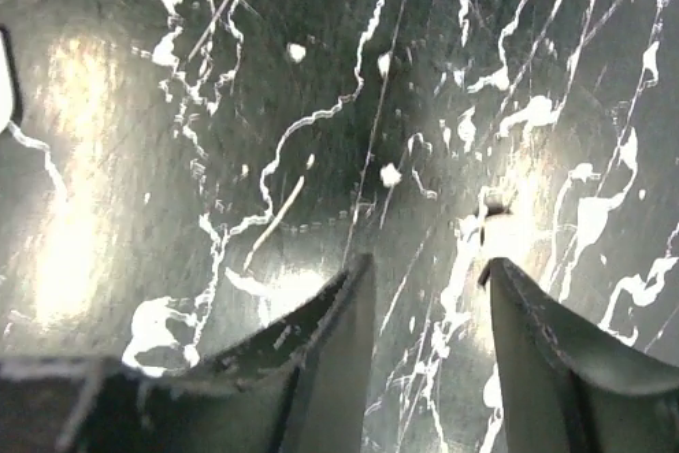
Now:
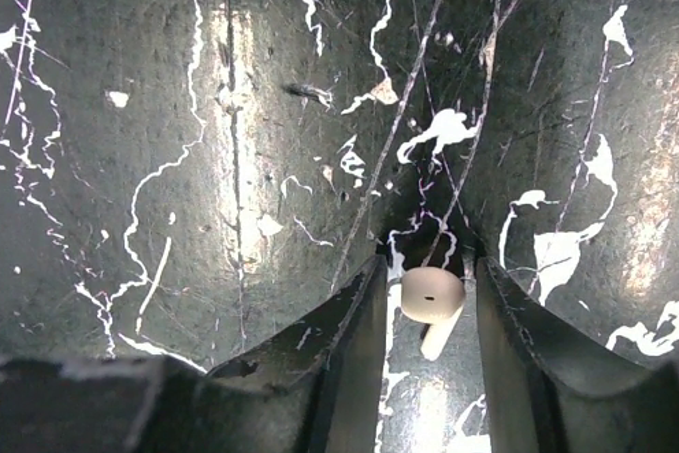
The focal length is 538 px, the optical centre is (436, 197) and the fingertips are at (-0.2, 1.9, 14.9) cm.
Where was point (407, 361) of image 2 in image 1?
[470, 302]
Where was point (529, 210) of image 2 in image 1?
[580, 179]
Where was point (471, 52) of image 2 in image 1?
[563, 57]
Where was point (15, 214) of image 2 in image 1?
[166, 142]
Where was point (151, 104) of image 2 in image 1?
[322, 60]
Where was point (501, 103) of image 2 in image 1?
[575, 97]
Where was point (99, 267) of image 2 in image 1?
[229, 199]
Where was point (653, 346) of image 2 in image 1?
[643, 296]
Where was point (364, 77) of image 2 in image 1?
[490, 64]
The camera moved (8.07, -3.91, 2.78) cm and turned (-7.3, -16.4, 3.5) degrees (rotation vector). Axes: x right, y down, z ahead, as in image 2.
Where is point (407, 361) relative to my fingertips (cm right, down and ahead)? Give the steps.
Match in image 1: (470, 302)
Lens distortion: small
Without the rotation = (470, 302) rotated by (7.3, 16.4, -3.5) degrees = (635, 229)
Disparity in x = 635 - 407 = 228 px
Pixels from centre = 635 - 436 = 199 px
Depth = (focal length · move right - pixels from centre · move ahead) / disparity = (538 · 8.07 - 199 · 2.78) / 228 = (4341.66 - 553.22) / 228 = 3788.44 / 228 = 16.6 cm
Right of the camera = (x - centre x) · depth / focal length = (407 - 436) · 16.6 / 538 = -0.9 cm
Down from the camera = (y - centre y) · depth / focal length = (361 - 197) · 16.6 / 538 = 5.1 cm
From the fingertips = (right, down, depth) - fingertips = (-0.9, 5.1, 16.6) - (-0.2, 1.9, 14.9) = (-0.7, 3.2, 1.7) cm
Between the fingers? no
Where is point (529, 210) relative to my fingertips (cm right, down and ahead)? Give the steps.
Match in image 1: (580, 179)
Lens distortion: small
Without the rotation = (580, 179) rotated by (7.3, 16.4, -3.5) degrees = (764, 87)
Disparity in x = 764 - 529 = 235 px
Pixels from centre = 764 - 436 = 328 px
Depth = (focal length · move right - pixels from centre · move ahead) / disparity = (538 · 8.07 - 328 · 2.78) / 235 = (4341.66 - 911.84) / 235 = 3429.82 / 235 = 14.6 cm
Right of the camera = (x - centre x) · depth / focal length = (529 - 436) · 14.6 / 538 = 2.5 cm
Down from the camera = (y - centre y) · depth / focal length = (210 - 197) · 14.6 / 538 = 0.4 cm
From the fingertips = (right, down, depth) - fingertips = (2.5, 0.4, 14.6) - (-0.2, 1.9, 14.9) = (2.7, -1.5, -0.3) cm
Between the fingers? maybe
